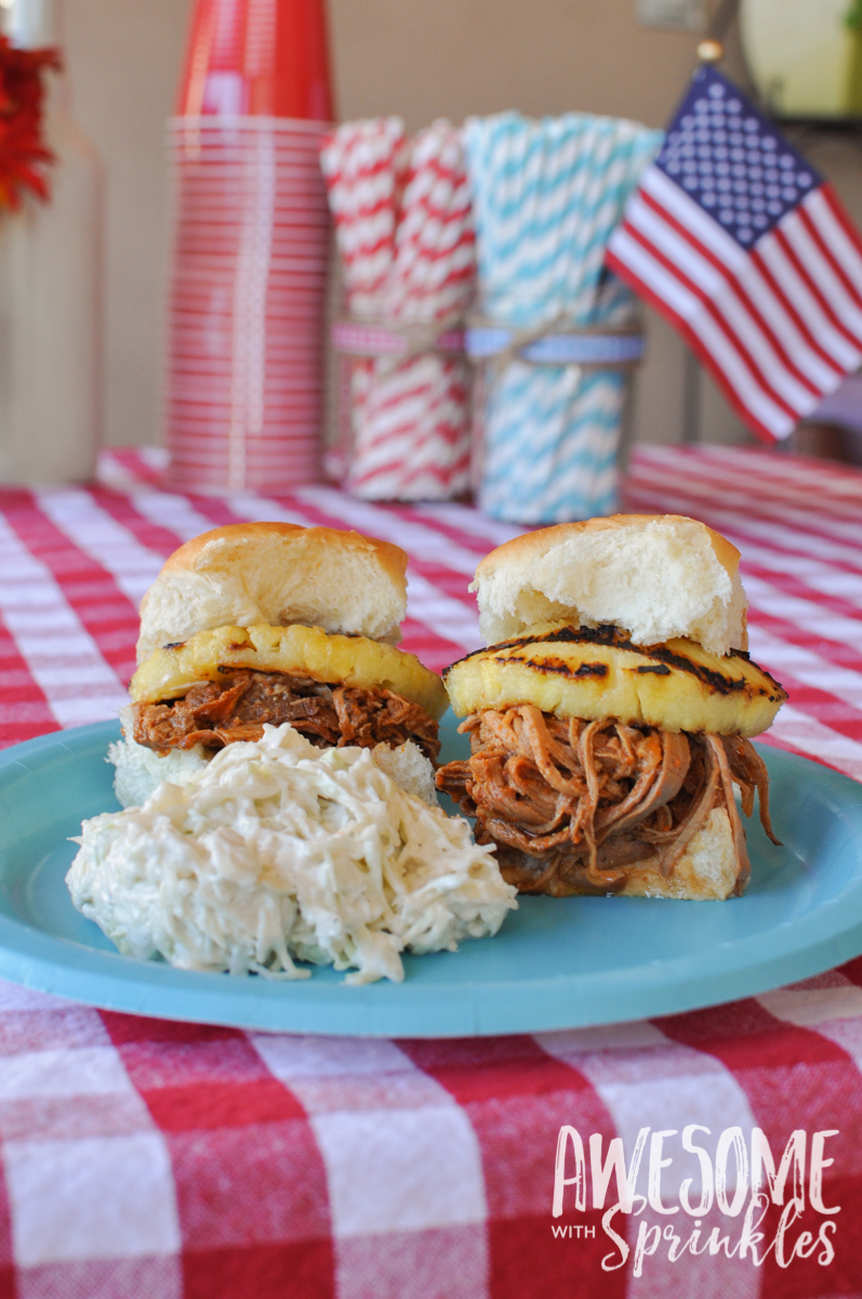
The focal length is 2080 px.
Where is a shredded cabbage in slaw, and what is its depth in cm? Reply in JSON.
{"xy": [284, 868], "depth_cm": 44.1}
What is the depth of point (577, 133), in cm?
98.7
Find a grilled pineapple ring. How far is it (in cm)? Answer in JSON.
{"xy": [617, 681], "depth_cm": 50.7}
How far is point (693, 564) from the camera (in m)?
0.525
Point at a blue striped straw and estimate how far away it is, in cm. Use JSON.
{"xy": [543, 285], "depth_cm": 103.0}
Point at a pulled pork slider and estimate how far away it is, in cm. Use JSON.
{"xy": [613, 709], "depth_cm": 50.8}
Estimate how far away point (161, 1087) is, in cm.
40.8
